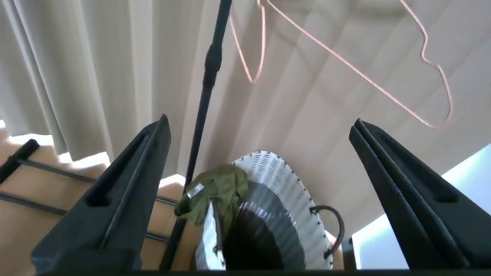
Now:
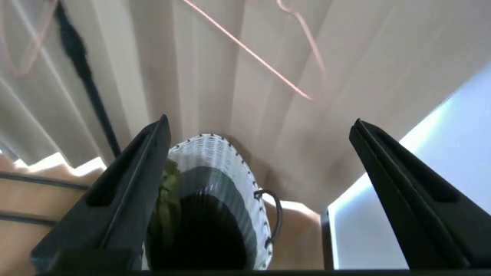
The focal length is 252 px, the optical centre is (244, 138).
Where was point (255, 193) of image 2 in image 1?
[312, 209]
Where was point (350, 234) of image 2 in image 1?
[377, 262]
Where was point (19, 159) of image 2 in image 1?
[66, 153]
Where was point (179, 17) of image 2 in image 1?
[278, 49]
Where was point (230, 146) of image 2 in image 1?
[285, 164]
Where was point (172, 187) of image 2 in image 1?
[242, 193]
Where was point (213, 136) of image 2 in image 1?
[270, 153]
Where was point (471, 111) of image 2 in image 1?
out of view
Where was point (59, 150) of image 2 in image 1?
[110, 150]
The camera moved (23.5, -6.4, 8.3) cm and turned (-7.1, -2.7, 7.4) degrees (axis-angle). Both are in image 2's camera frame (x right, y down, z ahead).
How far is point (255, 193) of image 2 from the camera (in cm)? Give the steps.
Same point in image 1: (312, 209)
Lens distortion: small
With the camera's turn undone = (312, 209) rotated by (7.1, 2.7, -7.4) degrees = (330, 167)
Disparity in x = 330 - 255 = 75 px
Pixels from centre = 330 - 244 = 86 px
Depth = (focal length · move right - pixels from centre · move ahead) / disparity = (252 · 23.5 - 86 · 8.3) / 75 = (5922 - 713.8) / 75 = 5208.2 / 75 = 69.4 cm
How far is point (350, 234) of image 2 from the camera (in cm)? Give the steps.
Same point in image 1: (377, 262)
Lens distortion: small
With the camera's turn undone = (377, 262) rotated by (7.1, 2.7, -7.4) degrees = (399, 210)
Disparity in x = 399 - 350 = 49 px
Pixels from centre = 399 - 244 = 155 px
Depth = (focal length · move right - pixels from centre · move ahead) / disparity = (252 · 23.5 - 155 · 8.3) / 49 = (5922 - 1286.5) / 49 = 4635.5 / 49 = 94.6 cm
